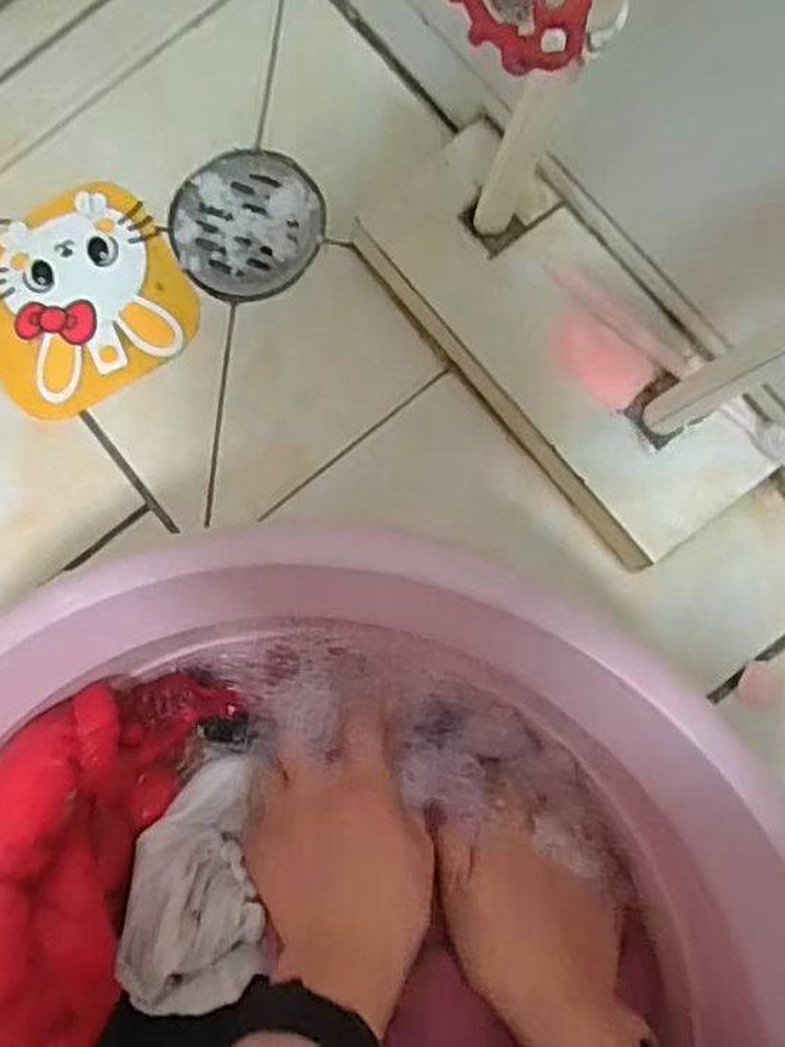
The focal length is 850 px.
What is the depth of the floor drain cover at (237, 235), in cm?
57.3
